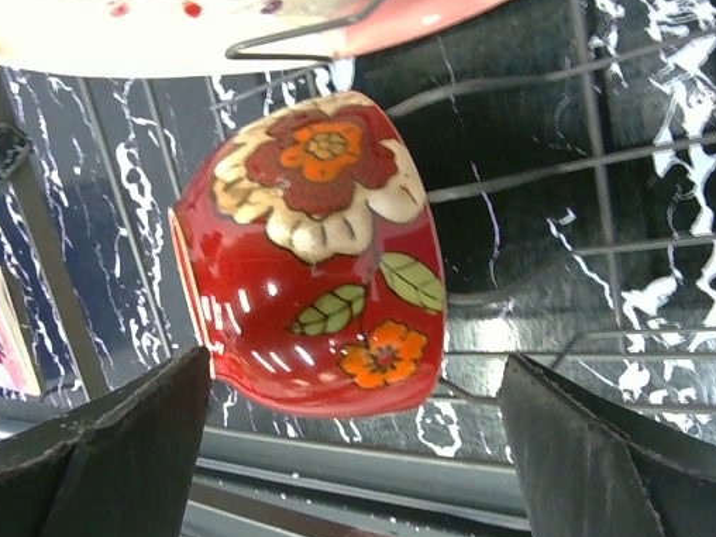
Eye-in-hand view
[request] gripper aperture needed for the red bowl near (x=309, y=257) in cm?
[reply] 7.4 centimetres
[request] What's the depth of the red bowl near (x=309, y=257) in this frame in cm?
[reply] 14.7 centimetres
